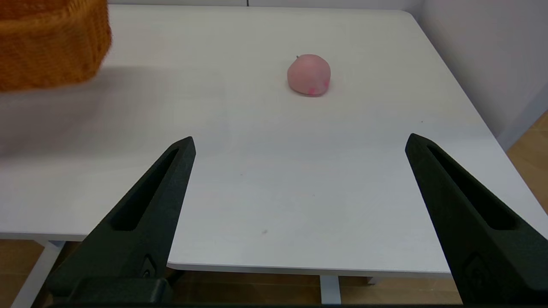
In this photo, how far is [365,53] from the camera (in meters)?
0.502

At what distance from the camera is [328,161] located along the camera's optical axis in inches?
12.84

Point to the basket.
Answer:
[52, 43]

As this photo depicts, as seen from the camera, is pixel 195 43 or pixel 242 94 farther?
pixel 195 43

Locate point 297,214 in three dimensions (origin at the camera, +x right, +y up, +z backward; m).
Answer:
(0.023, -0.059, -0.278)

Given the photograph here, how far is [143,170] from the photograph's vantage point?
315mm

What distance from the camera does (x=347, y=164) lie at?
323 millimetres

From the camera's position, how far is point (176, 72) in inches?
17.96

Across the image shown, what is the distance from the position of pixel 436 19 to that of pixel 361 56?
0.696 ft

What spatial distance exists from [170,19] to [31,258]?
878 millimetres

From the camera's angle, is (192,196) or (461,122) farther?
(461,122)

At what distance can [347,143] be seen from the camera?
34.6cm

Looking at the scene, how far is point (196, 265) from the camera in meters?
0.247

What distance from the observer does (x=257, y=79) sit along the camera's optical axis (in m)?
0.443

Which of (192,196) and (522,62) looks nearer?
(192,196)

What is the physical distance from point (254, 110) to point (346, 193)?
6.88 inches

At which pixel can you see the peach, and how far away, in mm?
(309, 75), 395 mm

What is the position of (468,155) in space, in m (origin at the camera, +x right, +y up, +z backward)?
(0.235, 0.000, -0.332)

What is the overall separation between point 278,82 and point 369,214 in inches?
9.98
